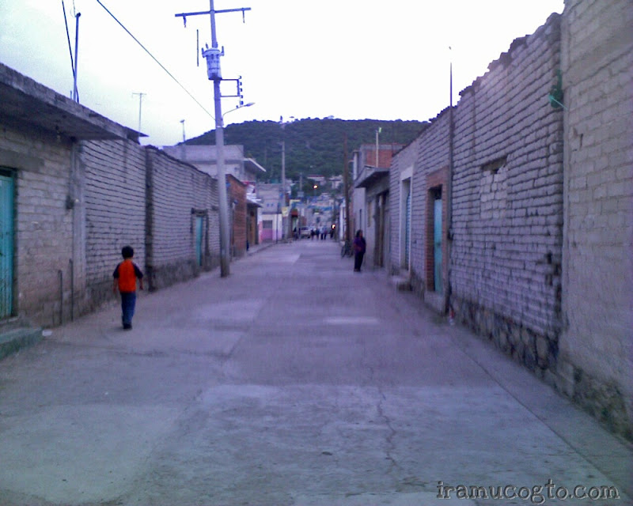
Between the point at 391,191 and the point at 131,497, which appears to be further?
the point at 391,191

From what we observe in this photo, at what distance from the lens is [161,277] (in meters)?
18.8

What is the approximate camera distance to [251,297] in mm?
16953

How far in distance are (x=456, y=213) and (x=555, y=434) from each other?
7205 mm

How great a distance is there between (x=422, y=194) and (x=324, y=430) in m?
11.1

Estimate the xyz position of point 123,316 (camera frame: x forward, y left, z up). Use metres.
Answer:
(11.73, 3.37, -1.11)

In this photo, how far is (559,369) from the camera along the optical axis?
23.7ft

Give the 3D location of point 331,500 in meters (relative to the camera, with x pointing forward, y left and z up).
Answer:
(4.56, -0.10, -1.68)

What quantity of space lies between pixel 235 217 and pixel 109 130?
984 inches

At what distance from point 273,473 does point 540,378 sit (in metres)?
4.03

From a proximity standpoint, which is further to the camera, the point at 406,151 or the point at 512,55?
the point at 406,151

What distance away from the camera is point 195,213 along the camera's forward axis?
952 inches

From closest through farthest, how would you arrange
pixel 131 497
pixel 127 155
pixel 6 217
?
pixel 131 497, pixel 6 217, pixel 127 155

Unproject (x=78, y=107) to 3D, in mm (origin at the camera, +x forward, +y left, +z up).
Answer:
(10102, 3571, 2193)

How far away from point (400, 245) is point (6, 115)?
12.8 meters

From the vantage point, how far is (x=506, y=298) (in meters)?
9.35

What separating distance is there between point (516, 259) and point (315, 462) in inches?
189

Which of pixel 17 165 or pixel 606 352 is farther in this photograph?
pixel 17 165

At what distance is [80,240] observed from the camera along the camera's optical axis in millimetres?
12602

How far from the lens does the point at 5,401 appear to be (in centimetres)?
698

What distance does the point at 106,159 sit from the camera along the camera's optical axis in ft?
46.3

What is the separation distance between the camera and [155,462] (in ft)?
17.3

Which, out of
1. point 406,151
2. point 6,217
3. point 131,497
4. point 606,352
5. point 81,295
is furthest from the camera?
point 406,151
